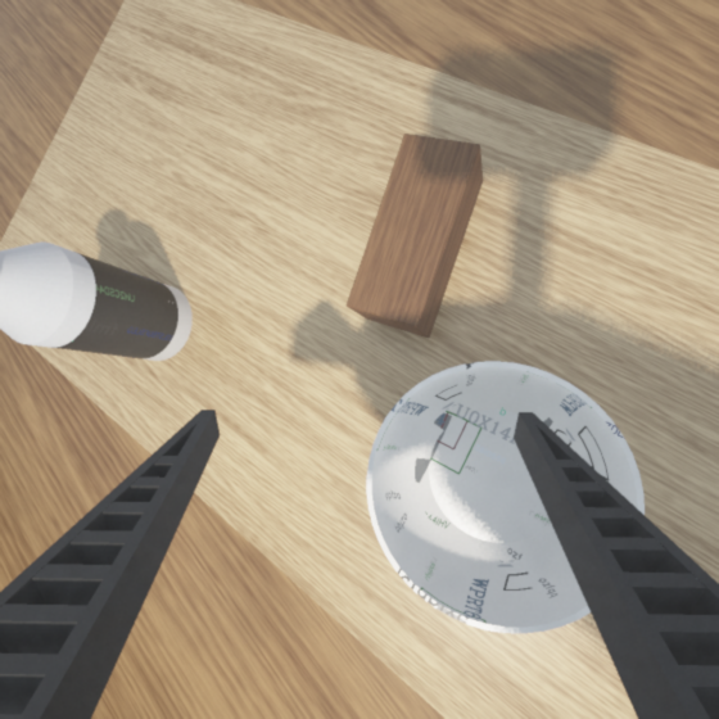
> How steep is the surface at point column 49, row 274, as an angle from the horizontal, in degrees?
58°
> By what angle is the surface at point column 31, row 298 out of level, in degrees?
58°
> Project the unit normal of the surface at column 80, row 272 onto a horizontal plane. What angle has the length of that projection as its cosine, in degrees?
0°
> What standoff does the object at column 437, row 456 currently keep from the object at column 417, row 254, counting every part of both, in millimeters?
30mm
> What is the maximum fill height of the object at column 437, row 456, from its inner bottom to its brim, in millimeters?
53mm
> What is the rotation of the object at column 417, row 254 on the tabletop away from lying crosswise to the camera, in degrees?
70°
